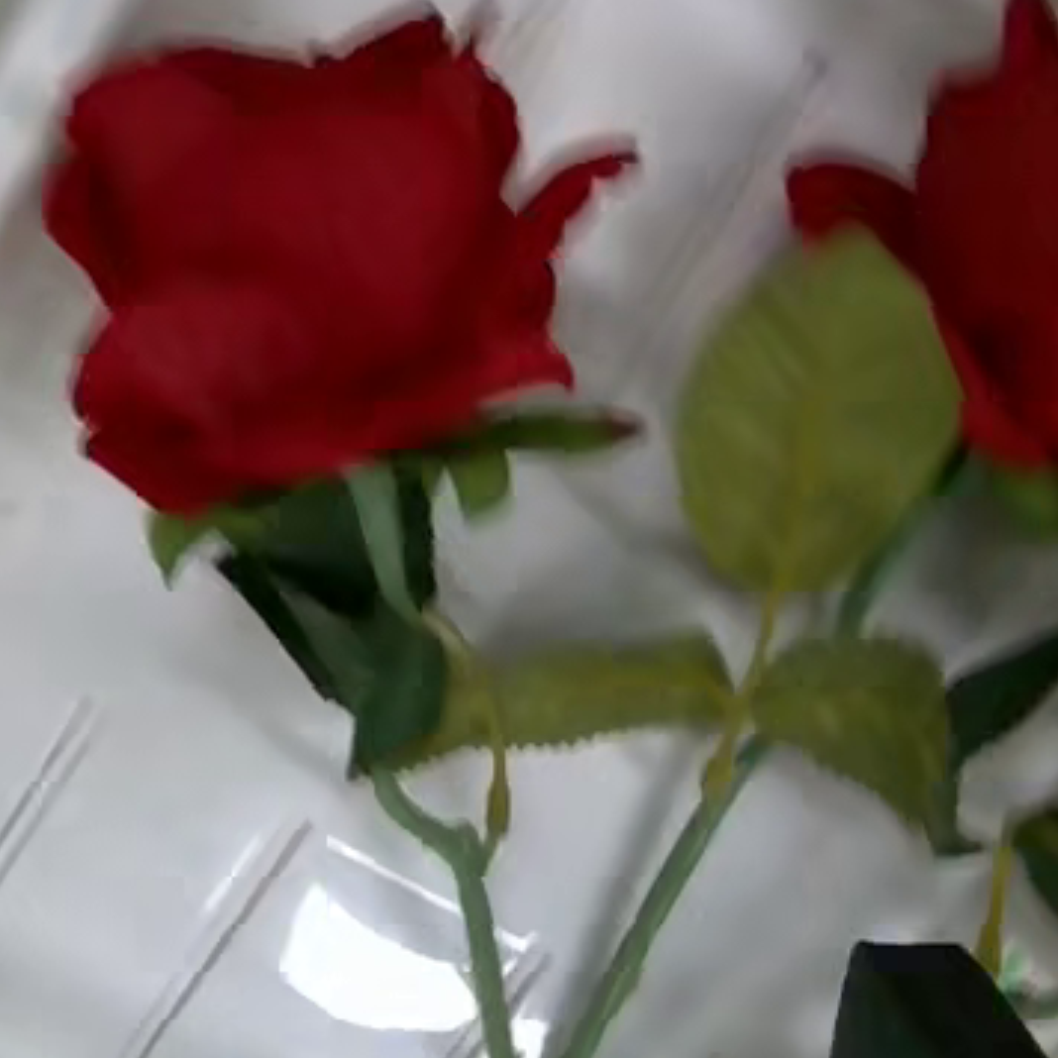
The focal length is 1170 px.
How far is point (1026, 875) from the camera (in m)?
0.237
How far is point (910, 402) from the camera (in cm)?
17.6
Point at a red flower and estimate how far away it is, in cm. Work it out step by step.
Location: (301, 268)
Endpoints: (100, 295), (580, 213)
Span in the image = √((580 − 100)² + (295 − 213)²) = 487 px
Actual span ≈ 6.6 cm
Depth = focal length × actual span / span in the image = 1170 × 6.6 / 487 = 15.9 cm
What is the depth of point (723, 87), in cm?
20.5
